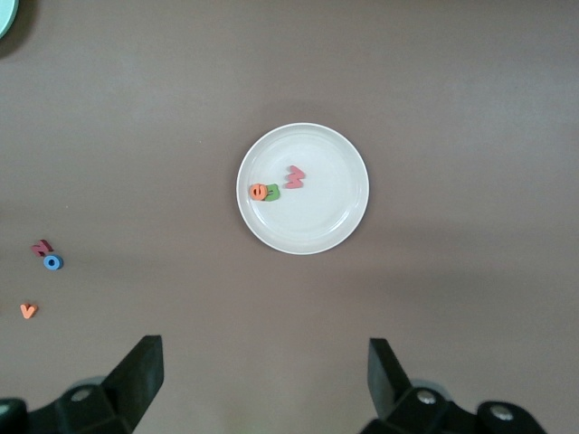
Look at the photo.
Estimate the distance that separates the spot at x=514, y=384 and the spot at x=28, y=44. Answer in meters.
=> 0.957 metres
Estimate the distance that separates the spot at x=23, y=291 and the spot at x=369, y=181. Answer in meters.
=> 0.600 metres
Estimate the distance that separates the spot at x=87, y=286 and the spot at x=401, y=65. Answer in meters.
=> 0.610 metres
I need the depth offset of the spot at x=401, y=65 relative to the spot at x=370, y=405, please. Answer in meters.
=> -0.111 metres
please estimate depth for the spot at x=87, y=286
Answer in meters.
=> 0.581 metres
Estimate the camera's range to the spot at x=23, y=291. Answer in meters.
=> 0.583 metres
